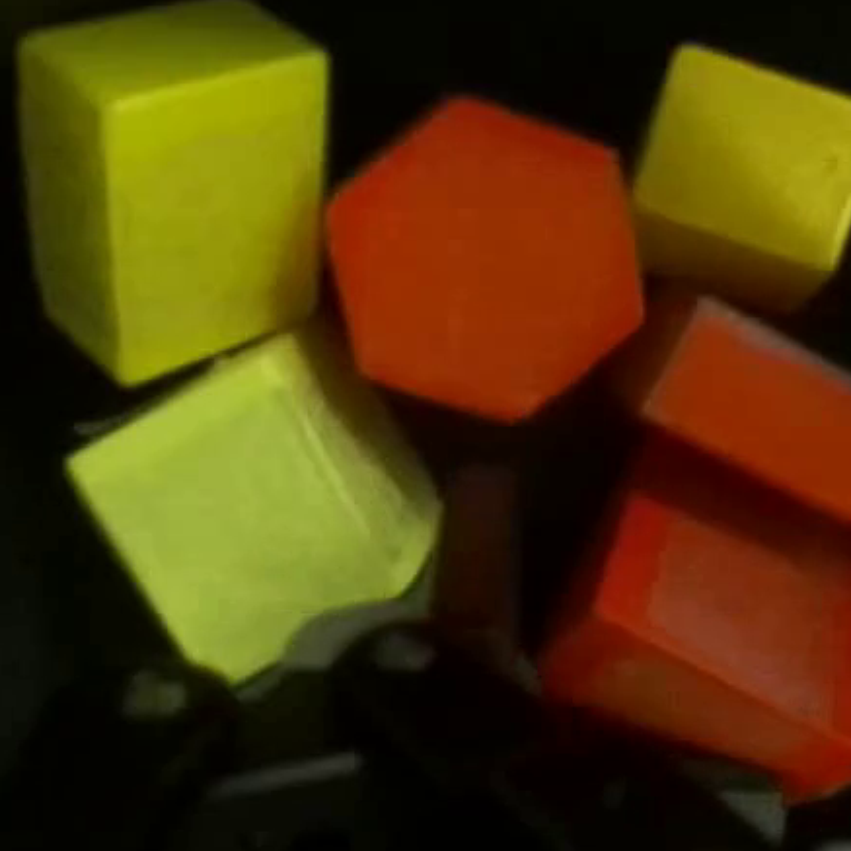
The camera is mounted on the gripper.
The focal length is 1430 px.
**Filling the blank in 'the yellow block at (176, 199) is to the ___ of the tilted red block at (742, 633)', which word makes it false, left or right?
(A) left
(B) right**
(B) right

**After a 90-degree clockwise rotation of the image, is the tilted red block at (742, 633) positioned below or above the yellow block at (176, 199)?
(A) below
(B) above**
(A) below

**After rotating the image 180 degrees, would the yellow block at (176, 199) be shown higher than the tilted red block at (742, 633)?
(A) no
(B) yes**
(A) no

